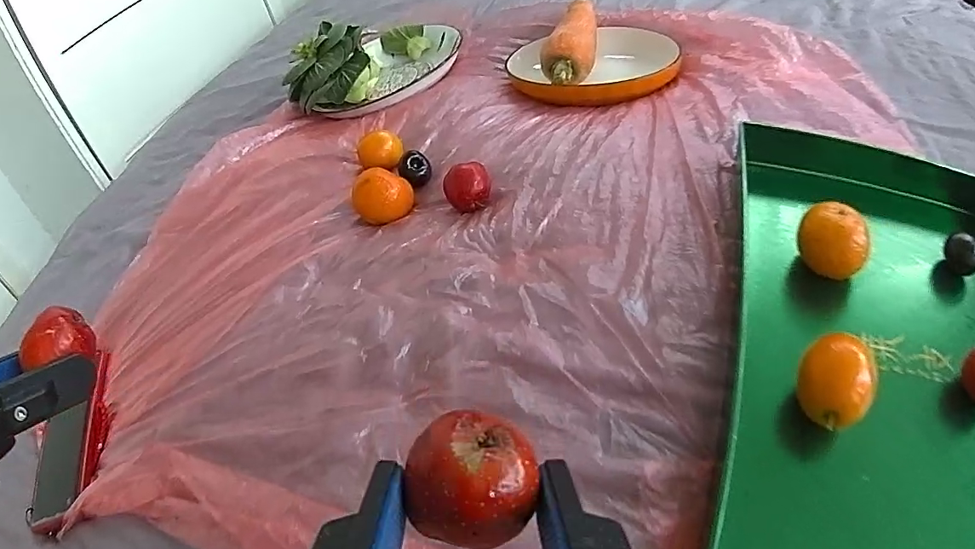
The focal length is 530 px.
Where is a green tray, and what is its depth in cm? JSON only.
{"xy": [865, 542], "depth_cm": 16.3}
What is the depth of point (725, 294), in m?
0.251
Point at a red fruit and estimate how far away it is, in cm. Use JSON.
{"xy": [473, 481], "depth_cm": 10.5}
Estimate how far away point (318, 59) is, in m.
0.484
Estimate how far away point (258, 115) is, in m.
0.554
